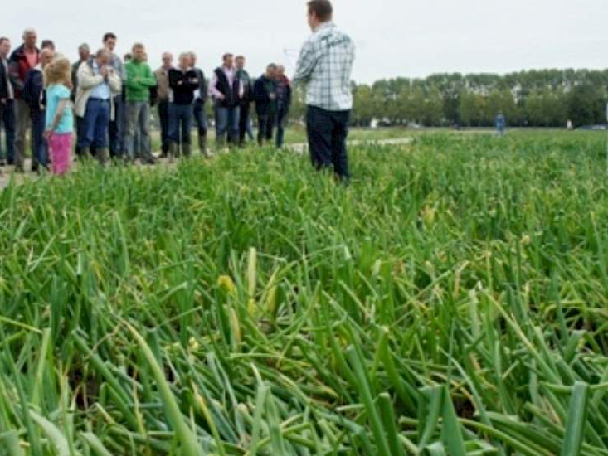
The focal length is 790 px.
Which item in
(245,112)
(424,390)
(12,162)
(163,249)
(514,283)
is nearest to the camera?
(424,390)

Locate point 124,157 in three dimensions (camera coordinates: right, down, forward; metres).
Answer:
(-1.80, -0.71, 7.86)

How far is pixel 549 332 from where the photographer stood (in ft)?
5.10

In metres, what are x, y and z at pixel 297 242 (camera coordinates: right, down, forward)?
(-0.02, 0.05, 2.82)

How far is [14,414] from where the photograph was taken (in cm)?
107

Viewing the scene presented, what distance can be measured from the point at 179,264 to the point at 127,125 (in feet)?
33.9

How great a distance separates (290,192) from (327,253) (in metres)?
1.41

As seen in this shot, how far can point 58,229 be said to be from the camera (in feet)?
8.80

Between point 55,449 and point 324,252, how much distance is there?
1.65 meters

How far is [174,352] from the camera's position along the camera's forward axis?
4.86ft

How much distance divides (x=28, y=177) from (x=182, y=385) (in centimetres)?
335

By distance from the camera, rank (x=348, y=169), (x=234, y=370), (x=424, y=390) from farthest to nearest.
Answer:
(x=348, y=169), (x=234, y=370), (x=424, y=390)

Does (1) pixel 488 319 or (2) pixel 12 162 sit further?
(2) pixel 12 162

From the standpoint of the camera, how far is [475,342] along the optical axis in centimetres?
137

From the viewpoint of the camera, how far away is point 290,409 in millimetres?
1342

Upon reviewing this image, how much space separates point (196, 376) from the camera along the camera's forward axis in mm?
1265

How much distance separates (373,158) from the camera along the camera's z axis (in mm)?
8367

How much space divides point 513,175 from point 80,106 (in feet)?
18.8

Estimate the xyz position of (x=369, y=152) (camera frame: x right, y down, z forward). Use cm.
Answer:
(76, -88, 924)

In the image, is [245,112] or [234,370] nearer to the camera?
[234,370]

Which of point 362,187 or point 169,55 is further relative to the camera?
point 169,55

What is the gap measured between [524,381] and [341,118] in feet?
17.1

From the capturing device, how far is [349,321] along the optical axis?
1.48 metres
